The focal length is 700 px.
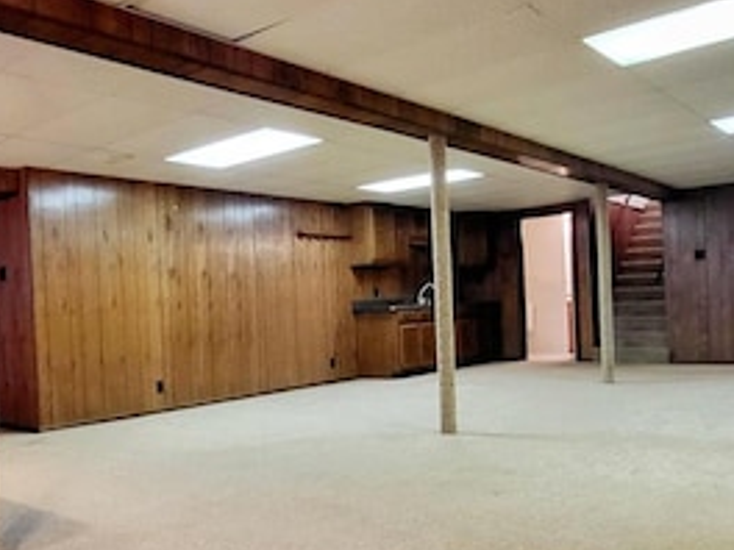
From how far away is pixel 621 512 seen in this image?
3.11 m

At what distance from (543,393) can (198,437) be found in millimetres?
3471

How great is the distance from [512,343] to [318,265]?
377cm

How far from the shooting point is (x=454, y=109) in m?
5.02

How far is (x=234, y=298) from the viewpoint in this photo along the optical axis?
7717 mm

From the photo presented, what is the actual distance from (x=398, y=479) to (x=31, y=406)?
374 centimetres

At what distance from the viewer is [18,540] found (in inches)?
117

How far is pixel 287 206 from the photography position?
27.7 feet

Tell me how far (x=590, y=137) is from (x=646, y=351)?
194 inches

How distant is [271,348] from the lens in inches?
317

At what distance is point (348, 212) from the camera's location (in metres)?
9.30

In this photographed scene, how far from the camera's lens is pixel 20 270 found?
237 inches

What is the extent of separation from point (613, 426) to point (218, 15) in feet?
12.7

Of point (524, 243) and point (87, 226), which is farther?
point (524, 243)

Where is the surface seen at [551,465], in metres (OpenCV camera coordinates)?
(1.04, 1.09, 4.00)

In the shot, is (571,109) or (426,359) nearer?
(571,109)

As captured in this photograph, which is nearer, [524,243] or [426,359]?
[426,359]

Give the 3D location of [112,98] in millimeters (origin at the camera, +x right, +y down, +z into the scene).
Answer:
(-1553, -1067, 4184)

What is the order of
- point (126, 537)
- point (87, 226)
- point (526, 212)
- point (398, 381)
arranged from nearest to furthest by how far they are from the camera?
point (126, 537)
point (87, 226)
point (398, 381)
point (526, 212)

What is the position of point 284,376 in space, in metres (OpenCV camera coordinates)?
(-0.99, 1.20, 8.19)

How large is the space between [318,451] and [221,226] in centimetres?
370

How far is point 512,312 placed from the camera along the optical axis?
10950 millimetres

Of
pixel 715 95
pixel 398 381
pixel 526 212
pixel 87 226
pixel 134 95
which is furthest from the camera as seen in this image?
pixel 526 212
